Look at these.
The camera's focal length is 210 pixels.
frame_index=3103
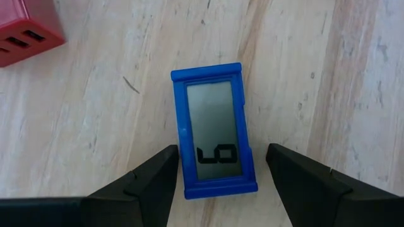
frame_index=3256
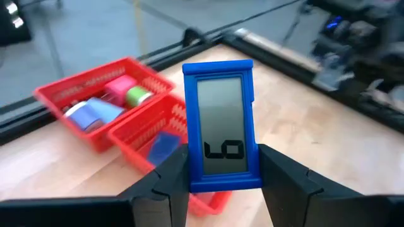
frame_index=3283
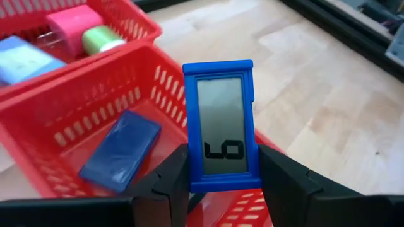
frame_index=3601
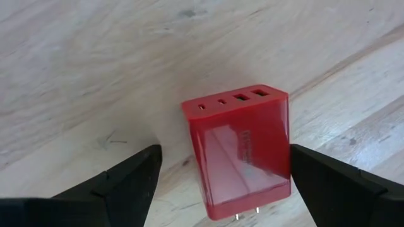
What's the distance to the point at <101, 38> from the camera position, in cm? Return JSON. {"answer_cm": 8.1}
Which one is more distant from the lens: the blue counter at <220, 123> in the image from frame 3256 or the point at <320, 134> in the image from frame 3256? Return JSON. {"answer": "point at <320, 134> in the image from frame 3256"}
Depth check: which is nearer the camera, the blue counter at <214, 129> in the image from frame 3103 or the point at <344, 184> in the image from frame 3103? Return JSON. {"answer": "point at <344, 184> in the image from frame 3103"}
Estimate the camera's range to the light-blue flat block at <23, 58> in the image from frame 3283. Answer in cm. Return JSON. {"answer_cm": 16.3}
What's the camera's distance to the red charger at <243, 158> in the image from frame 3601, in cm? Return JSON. {"answer_cm": 8.7}
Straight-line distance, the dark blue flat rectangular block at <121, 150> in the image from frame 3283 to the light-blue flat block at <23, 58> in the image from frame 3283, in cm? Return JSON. {"answer_cm": 11.2}
